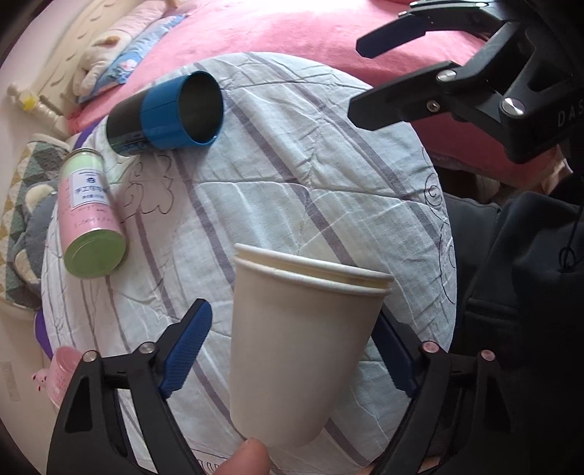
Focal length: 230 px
Depth to point (x=323, y=102), please. (Unit: m) Format: JSON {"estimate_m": 0.160}
Find the depth of point (x=477, y=282). (Unit: m) Format: JSON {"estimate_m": 0.230}
Compute the depth of point (x=292, y=196) in camera coordinates. (Unit: m) Format: JSON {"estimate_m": 0.147}
Estimate the distance between the camera and point (x=314, y=358). (Unit: m) Format: JSON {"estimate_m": 0.074}
What's the depth of point (x=300, y=316) in this frame? (Unit: m) Format: JSON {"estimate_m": 0.072}
closer one? point (x=459, y=358) / point (x=248, y=209)
Format: JSON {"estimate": "point (x=459, y=358)"}
How far is it from point (x=459, y=358) over to point (x=477, y=282)? (Unit: m) Format: JSON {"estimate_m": 0.264}
